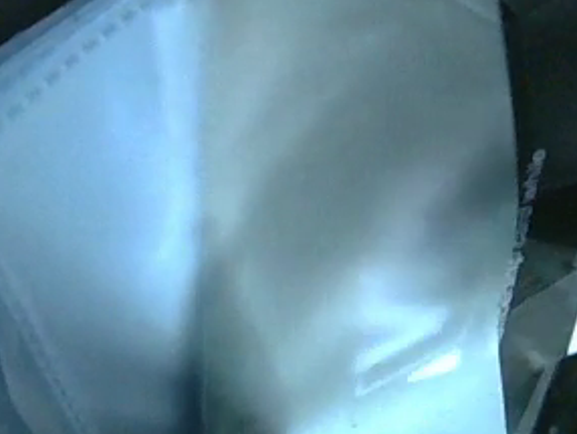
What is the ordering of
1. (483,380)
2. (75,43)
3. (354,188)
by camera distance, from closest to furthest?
(75,43) → (354,188) → (483,380)

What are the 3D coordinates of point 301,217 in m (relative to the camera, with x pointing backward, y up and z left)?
(-0.081, 0.000, -0.001)

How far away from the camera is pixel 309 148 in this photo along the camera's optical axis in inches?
3.07

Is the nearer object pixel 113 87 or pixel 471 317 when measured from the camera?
pixel 113 87

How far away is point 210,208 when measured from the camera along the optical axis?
0.076 m

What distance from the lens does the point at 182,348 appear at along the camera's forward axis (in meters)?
0.081

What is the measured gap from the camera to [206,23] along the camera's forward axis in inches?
2.65

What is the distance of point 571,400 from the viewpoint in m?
0.074

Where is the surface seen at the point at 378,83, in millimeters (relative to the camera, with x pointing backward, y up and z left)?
(-78, 13, -9)

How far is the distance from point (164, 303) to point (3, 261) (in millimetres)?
17

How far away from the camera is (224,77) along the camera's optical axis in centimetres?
7.1

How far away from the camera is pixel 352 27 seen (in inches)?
2.92

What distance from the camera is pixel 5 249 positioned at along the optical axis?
6.6 centimetres

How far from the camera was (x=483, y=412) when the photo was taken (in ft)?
0.360

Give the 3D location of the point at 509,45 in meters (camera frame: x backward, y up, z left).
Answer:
(-0.082, 0.017, -0.022)

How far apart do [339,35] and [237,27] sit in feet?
0.034

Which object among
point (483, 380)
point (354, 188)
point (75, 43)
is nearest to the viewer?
point (75, 43)

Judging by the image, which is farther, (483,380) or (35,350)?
(483,380)

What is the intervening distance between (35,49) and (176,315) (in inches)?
1.19

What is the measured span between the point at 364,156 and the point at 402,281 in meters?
0.018

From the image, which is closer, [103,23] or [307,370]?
[103,23]
